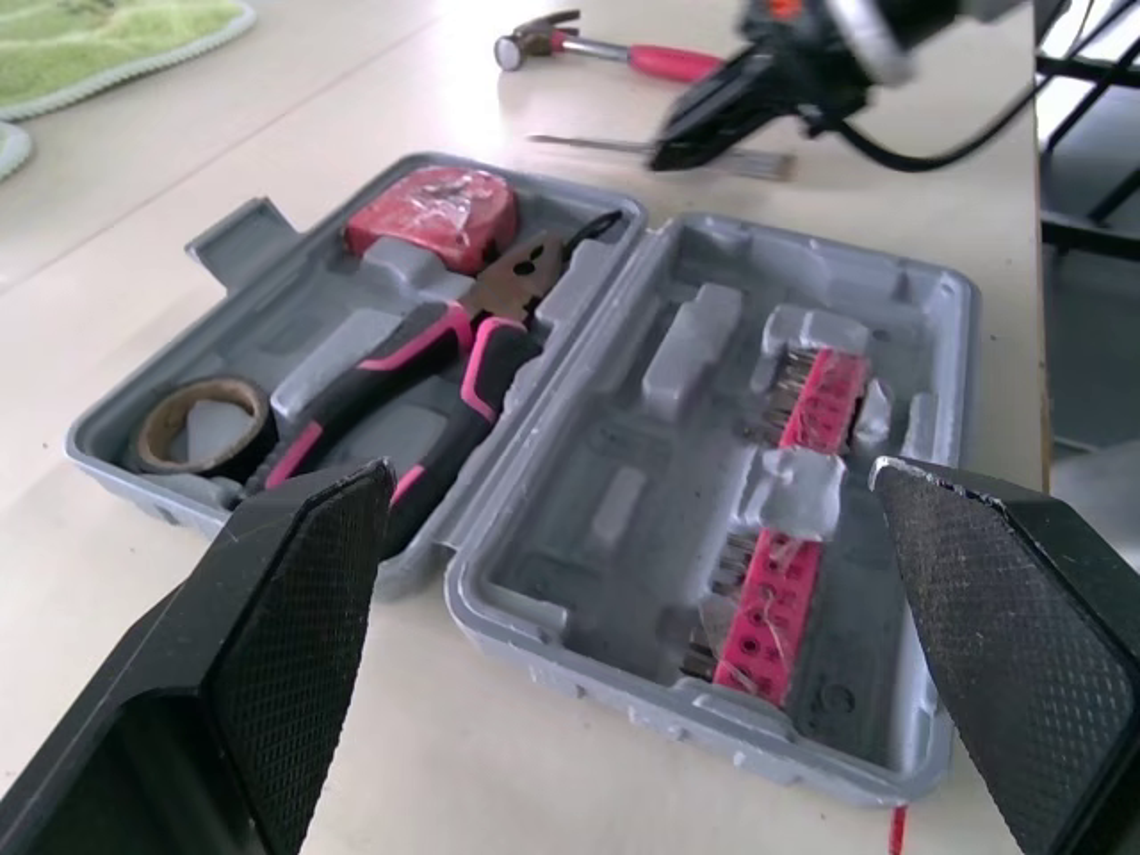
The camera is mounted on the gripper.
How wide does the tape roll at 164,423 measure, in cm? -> 4.1
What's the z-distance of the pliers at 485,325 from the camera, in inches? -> 9.6
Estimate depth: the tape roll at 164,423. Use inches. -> 8.8
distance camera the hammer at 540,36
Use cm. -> 44.5
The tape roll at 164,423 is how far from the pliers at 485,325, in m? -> 0.106
